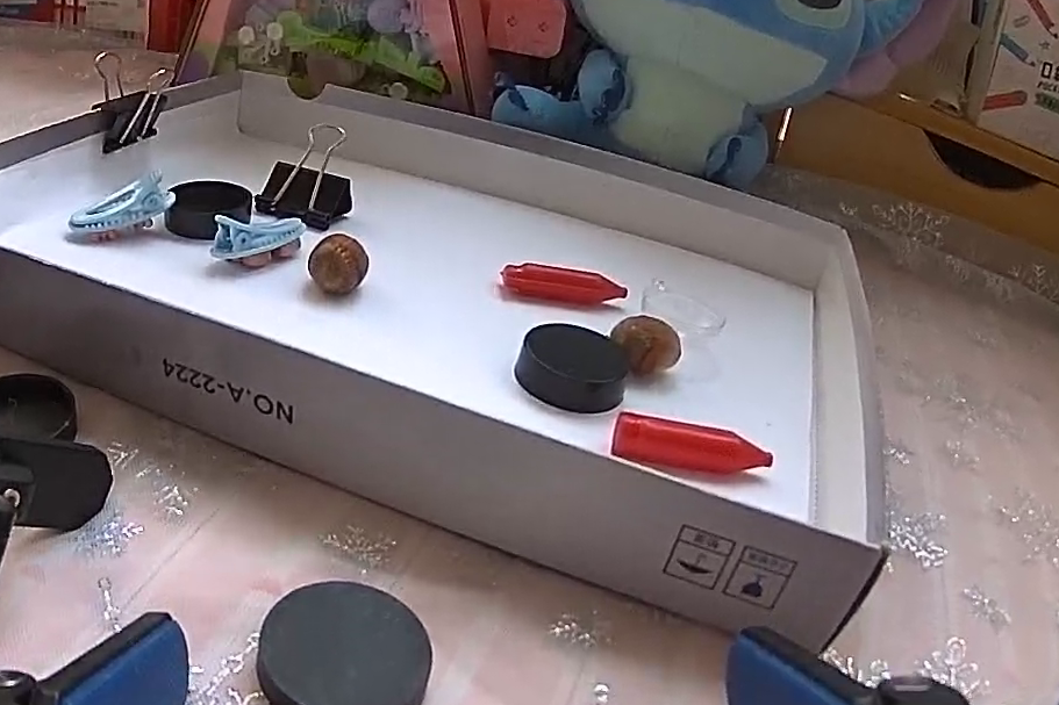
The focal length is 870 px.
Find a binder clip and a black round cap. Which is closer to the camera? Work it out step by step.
Binder clip: at (298, 186), depth ≈ 32.5 cm
Black round cap: at (575, 369), depth ≈ 24.6 cm
Depths: 24.6 < 32.5
Answer: black round cap
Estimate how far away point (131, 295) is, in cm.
19.4
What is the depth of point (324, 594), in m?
0.17
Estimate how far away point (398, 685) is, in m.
0.15
